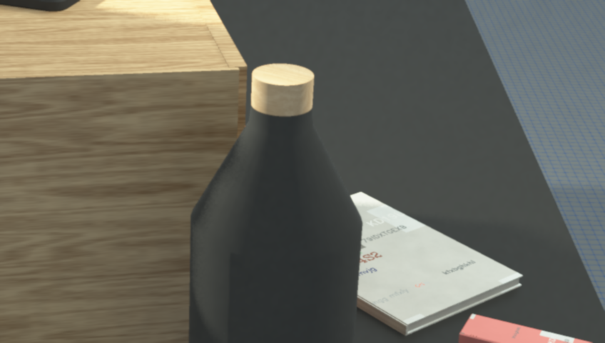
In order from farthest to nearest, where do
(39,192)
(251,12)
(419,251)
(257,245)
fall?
(251,12), (419,251), (39,192), (257,245)

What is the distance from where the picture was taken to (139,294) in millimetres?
800

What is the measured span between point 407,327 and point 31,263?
0.37 metres

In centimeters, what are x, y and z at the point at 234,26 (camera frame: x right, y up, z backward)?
(-8.5, 18.2, -171.9)

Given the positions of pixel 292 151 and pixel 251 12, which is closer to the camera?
pixel 292 151

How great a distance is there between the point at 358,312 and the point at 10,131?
16.43 inches

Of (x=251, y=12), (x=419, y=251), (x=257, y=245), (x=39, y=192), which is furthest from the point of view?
(x=251, y=12)

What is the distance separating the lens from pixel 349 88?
5.035 feet

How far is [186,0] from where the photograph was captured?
868 mm

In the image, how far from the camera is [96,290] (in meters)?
0.79

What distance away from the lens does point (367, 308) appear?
1.08 m

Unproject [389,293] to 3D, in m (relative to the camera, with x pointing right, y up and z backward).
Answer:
(0.069, -0.097, -1.091)

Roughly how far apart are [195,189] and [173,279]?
5.8cm

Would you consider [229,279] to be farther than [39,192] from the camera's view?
No

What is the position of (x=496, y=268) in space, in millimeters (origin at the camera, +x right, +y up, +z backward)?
(161, -80, -1139)

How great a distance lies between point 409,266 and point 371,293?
0.190ft

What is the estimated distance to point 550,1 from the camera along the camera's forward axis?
166.79 inches

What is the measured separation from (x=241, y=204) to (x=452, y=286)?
0.47 m

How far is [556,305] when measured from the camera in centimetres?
110.6

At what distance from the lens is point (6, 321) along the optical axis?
0.79 meters

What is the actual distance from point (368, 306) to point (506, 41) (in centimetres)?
286.9

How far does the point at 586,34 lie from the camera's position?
12.951 ft

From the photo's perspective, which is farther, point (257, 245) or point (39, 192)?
point (39, 192)
